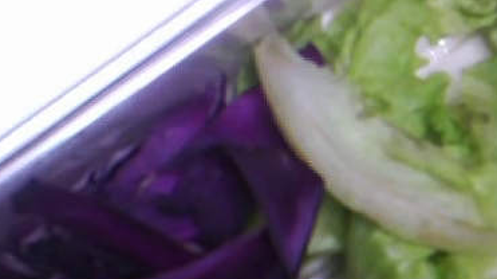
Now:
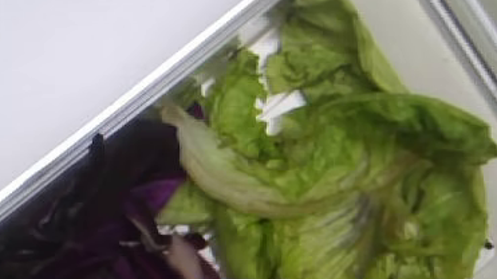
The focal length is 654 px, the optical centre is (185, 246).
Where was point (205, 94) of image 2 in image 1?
[328, 29]
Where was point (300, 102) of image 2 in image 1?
[485, 55]
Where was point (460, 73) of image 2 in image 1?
out of view
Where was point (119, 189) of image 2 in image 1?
[178, 184]
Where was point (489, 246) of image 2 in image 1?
out of view
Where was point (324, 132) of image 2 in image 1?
out of view
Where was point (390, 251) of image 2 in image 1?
out of view
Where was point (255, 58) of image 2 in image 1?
out of view
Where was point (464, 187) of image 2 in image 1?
out of view
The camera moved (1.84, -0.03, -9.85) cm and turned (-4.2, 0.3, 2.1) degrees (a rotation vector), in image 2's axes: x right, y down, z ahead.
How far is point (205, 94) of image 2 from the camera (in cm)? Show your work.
Match in image 1: (328, 29)
Lens distortion: small
Without the rotation = (328, 29) rotated by (4.2, -0.3, -2.1) degrees = (319, -31)
Shift in y = -31 - 94 = -125 px
Pixels from centre = -31 - 246 = -277 px
Depth = (focal length * move down - pixels from centre * move ahead) / shift = (654 * (-0.03) - (-277) * (-9.85)) / (-125) = (-19.62 - 2728.45) / (-125) = -2748.07 / (-125) = 22.0 cm
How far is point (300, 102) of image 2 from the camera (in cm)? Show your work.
Match in image 1: (485, 55)
Lens distortion: small
Without the rotation = (485, 55) rotated by (4.2, -0.3, -2.1) degrees = (480, -9)
Shift in x = 480 - 300 = 180 px
Pixels from centre = 480 - 185 = 295 px
Depth = (focal length * move right - pixels from centre * move ahead) / shift = (654 * 1.84 - 295 * (-9.85)) / 180 = (1203.36 - (-2905.75)) / 180 = 4109.11 / 180 = 22.8 cm
